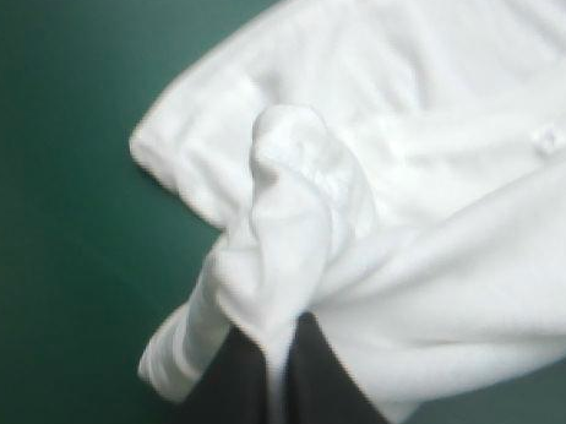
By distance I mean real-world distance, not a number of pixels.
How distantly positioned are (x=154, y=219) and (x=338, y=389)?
22.0cm

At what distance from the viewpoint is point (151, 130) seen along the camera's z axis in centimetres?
29.7

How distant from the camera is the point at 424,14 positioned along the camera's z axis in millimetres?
299

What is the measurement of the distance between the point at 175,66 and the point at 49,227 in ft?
0.35

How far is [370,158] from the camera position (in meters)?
0.27

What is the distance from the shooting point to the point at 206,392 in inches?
3.41

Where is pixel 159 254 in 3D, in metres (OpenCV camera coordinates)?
(-0.059, 0.020, 0.289)

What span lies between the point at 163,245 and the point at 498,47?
0.19 meters

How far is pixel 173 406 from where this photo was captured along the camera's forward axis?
0.27 metres

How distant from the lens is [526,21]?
29.6 centimetres

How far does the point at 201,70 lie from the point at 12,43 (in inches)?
4.48

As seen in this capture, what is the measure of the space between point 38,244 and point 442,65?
21.2cm

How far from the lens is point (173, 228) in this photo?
29.4 centimetres

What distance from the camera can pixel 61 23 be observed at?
13.30 inches

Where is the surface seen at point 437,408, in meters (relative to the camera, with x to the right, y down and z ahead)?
(0.065, 0.083, 0.261)

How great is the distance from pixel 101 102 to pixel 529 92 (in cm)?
21.3

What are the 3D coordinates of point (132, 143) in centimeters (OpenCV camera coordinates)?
(-7.4, -3.4, 29.8)

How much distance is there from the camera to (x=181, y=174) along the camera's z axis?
28.9cm
